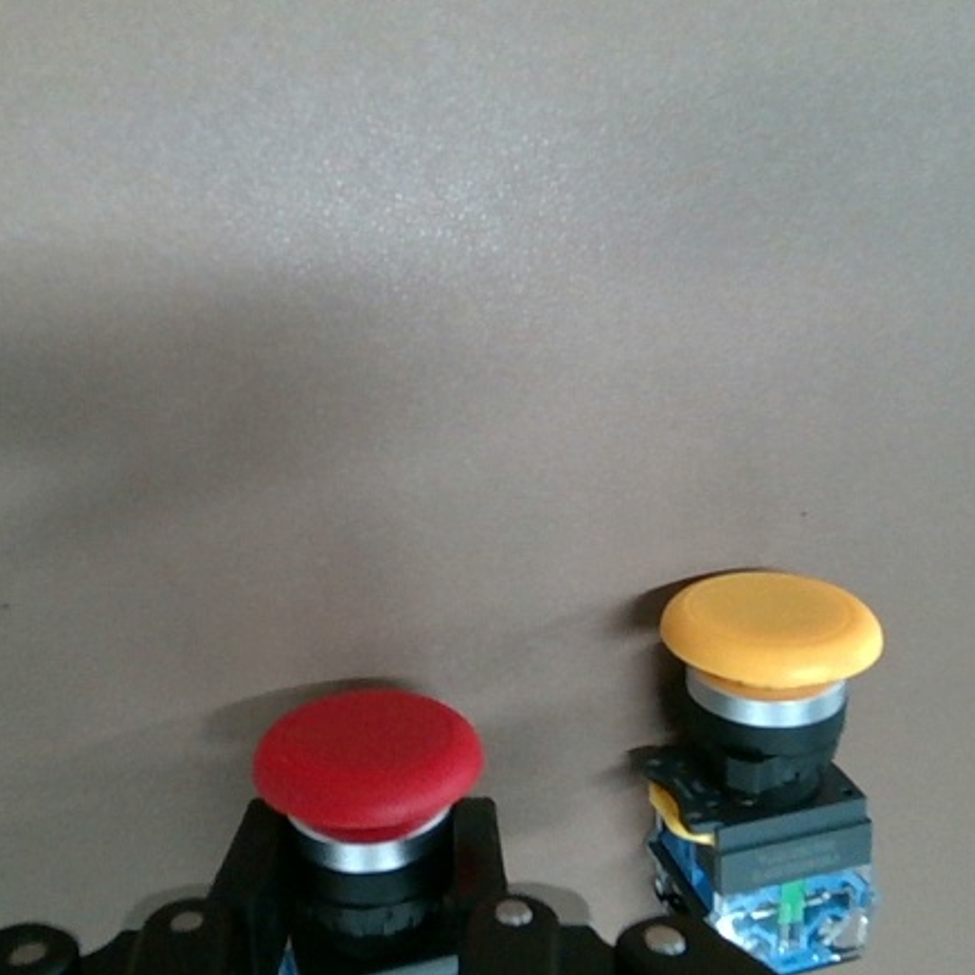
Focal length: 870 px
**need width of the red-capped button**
About 0.038 m

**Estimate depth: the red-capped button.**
About 0.140 m

